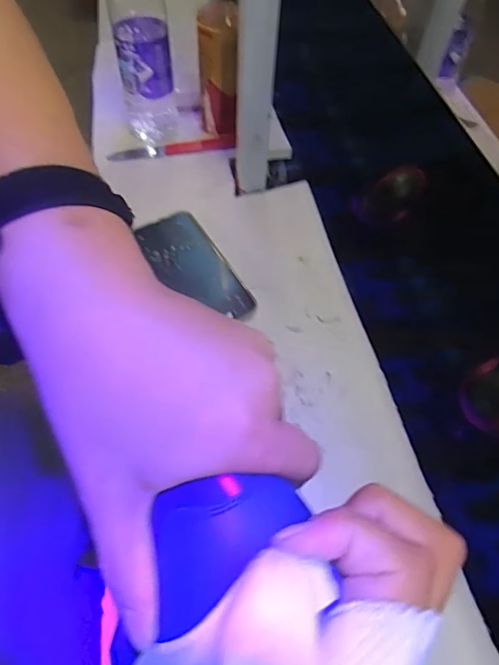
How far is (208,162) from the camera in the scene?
1.972 ft

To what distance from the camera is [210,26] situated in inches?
20.04

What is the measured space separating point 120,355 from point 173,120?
541 millimetres

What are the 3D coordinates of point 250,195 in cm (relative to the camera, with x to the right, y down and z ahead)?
(0.1, -16.3, 55.8)

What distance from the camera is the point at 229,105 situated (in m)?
0.592

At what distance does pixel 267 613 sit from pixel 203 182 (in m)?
0.509

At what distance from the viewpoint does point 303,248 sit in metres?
0.523

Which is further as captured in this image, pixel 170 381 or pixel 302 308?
pixel 302 308

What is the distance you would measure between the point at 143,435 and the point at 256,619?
0.222 feet

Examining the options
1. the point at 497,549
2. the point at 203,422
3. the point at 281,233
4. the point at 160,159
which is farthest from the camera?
the point at 160,159

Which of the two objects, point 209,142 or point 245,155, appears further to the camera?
point 209,142

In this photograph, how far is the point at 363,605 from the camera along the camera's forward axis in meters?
0.151

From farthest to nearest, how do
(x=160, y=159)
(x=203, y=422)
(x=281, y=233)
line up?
(x=160, y=159) > (x=281, y=233) > (x=203, y=422)

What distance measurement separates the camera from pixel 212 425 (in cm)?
17.2

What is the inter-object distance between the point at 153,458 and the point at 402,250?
0.504m

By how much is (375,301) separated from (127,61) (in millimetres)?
402

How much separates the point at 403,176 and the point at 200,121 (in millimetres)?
279

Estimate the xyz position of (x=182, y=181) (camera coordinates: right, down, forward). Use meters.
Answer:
(-0.082, -0.186, 0.576)

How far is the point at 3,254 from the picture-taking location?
0.623 ft

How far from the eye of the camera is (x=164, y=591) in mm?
187

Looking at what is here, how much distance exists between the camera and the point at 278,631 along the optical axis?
0.139m

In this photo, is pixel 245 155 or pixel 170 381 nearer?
pixel 170 381

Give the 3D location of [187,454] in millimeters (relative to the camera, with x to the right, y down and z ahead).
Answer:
(-22, 42, 174)
